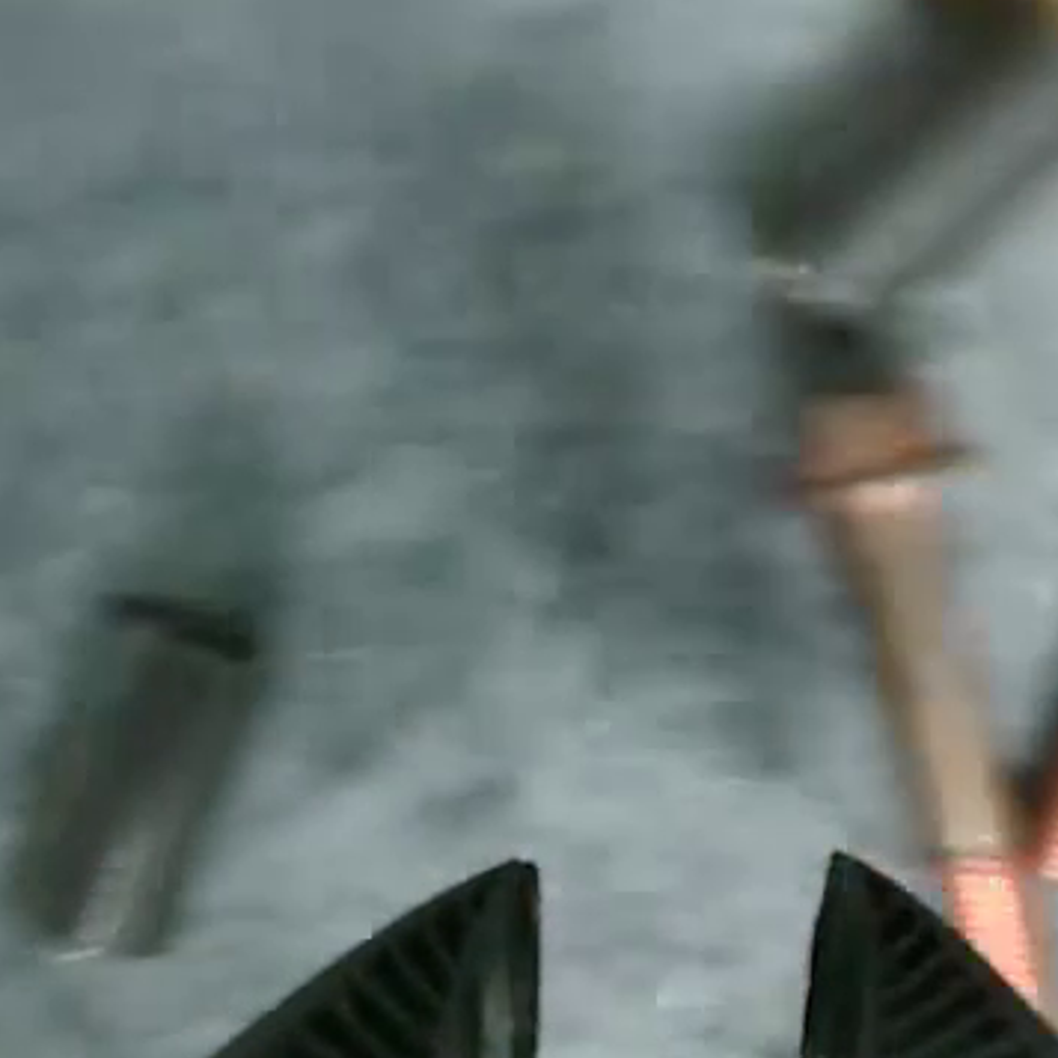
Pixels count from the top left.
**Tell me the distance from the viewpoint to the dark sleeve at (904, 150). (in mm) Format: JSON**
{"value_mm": 124}

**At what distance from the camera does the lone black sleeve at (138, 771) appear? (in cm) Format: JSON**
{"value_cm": 13.3}

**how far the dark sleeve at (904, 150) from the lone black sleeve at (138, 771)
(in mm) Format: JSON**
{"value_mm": 95}

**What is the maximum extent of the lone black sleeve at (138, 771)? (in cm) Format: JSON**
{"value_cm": 3.9}

